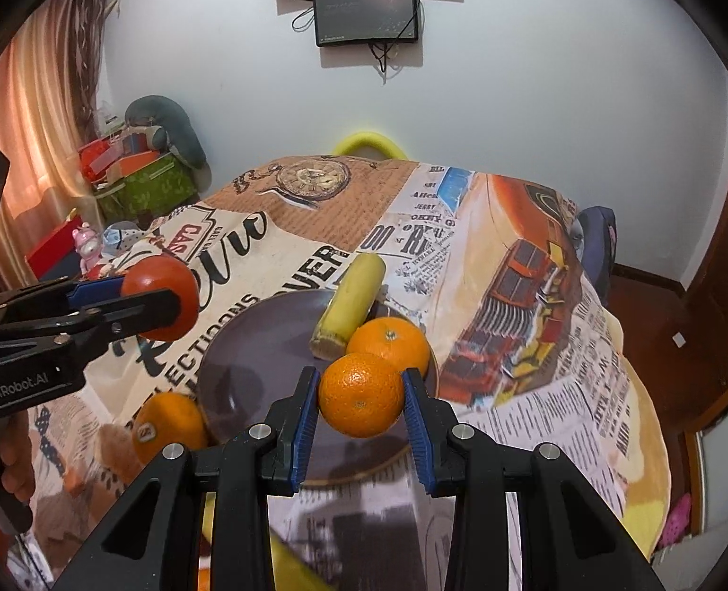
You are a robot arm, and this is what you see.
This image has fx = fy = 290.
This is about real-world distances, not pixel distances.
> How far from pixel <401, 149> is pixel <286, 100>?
about 0.558 metres
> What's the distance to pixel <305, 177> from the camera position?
about 0.483 metres
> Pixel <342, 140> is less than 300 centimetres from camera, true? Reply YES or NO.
YES
